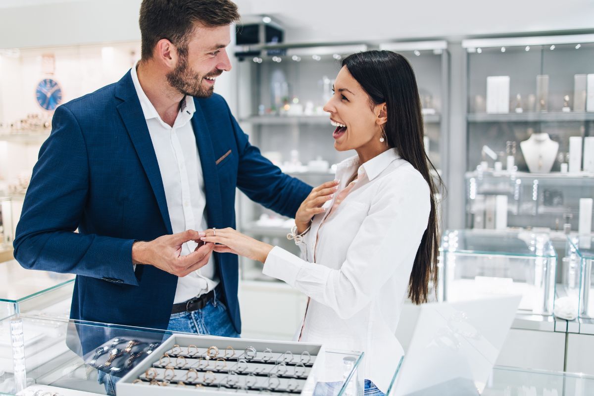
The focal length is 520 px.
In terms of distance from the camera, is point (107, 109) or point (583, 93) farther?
point (583, 93)

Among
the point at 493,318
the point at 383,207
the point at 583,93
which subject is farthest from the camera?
the point at 583,93

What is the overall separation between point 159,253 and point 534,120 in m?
3.50

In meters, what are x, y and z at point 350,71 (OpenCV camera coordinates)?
(0.17, -0.41, 1.71)

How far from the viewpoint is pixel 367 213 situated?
5.29 feet

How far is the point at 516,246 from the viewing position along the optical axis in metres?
2.79

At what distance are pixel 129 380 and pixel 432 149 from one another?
3553 millimetres

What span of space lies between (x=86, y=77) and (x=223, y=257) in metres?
2.84

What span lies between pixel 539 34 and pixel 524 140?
0.79 m

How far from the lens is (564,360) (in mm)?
2635

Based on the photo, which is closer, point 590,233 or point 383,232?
point 383,232

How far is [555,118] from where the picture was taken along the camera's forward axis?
3969 mm

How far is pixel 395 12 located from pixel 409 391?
12.2ft

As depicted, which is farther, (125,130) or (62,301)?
(62,301)

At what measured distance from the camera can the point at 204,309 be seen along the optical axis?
1862mm

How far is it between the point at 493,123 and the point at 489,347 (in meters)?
3.18

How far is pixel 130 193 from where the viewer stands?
166 cm

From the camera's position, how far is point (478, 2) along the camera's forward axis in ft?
13.6

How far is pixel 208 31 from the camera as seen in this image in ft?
5.55

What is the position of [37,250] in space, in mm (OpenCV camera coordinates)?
(-768, 156, 1556)

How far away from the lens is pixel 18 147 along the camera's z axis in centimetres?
445

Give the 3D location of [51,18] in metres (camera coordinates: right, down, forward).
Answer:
(-1.84, -1.35, 3.95)

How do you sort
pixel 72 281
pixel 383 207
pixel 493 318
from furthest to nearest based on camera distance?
pixel 72 281, pixel 383 207, pixel 493 318
